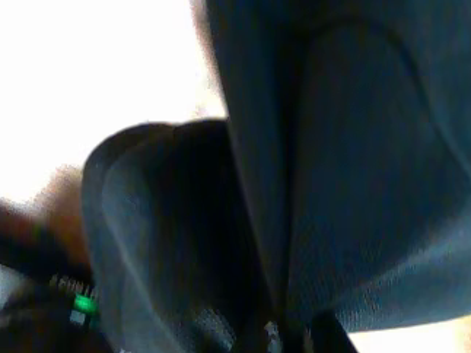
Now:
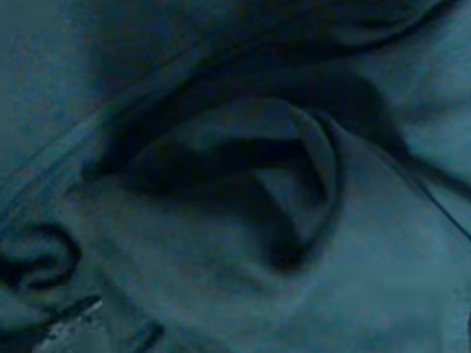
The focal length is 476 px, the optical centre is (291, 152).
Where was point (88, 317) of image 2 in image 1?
on the gripper
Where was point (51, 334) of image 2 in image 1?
on the gripper
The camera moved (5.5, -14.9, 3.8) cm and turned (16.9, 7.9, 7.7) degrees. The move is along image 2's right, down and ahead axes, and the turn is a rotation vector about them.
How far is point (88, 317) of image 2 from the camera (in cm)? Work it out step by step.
Match in image 1: it moves with the camera, so can't triangulate
Estimated depth ≈ 8.4 cm
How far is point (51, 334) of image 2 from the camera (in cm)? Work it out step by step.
Match in image 1: it moves with the camera, so can't triangulate
Estimated depth ≈ 7.3 cm
